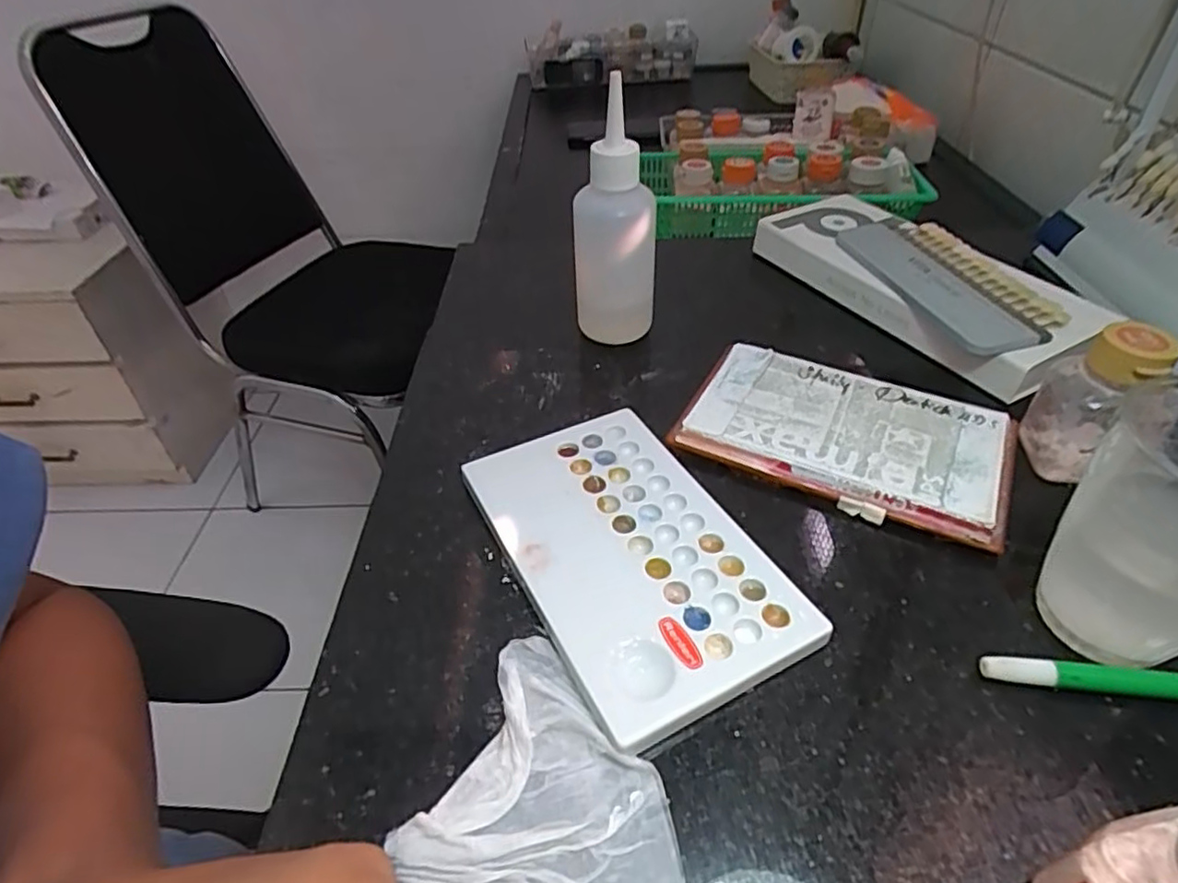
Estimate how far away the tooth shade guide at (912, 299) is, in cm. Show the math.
Edge pixels: (769, 216), (1057, 359)
Real span ≈ 20.6 cm
Span in pixels = √((1057 - 769)² + (359 - 216)²) = 322 px
Focal length ≈ 660 px
Distance from the camera = focal length · real span / span in pixels = 660 · 20.6 / 322 = 42.2 cm
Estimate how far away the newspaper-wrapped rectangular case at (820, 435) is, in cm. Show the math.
Edge pixels: (687, 405), (1011, 492)
Real span ≈ 16.8 cm
Span in pixels = √((1011 - 687)² + (492 - 405)²) = 335 px
Distance from the camera = focal length · real span / span in pixels = 660 · 16.8 / 335 = 33.1 cm
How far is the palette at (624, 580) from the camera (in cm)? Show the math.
Edge pixels: (570, 426), (732, 700)
Real span ≈ 13.7 cm
Span in pixels = √((732 - 570)² + (700 - 426)²) = 318 px
Distance from the camera = focal length · real span / span in pixels = 660 · 13.7 / 318 = 28.4 cm
